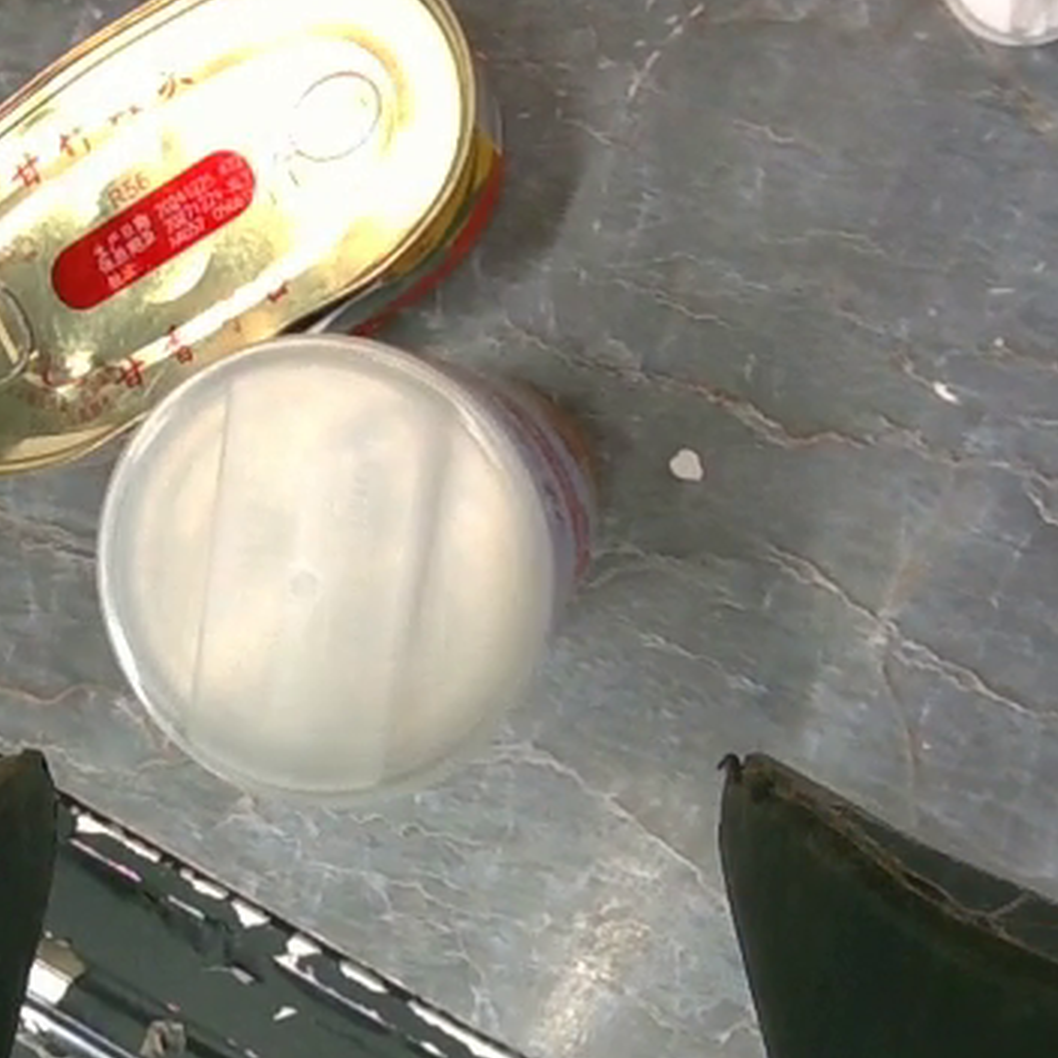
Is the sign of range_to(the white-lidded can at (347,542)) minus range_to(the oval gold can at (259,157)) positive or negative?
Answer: Negative
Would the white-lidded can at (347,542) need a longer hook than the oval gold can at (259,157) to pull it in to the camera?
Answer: No
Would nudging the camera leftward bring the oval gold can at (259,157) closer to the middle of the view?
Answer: Yes
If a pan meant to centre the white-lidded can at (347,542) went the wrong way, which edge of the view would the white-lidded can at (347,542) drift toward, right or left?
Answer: Left
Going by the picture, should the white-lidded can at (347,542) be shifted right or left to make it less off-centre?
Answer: Right
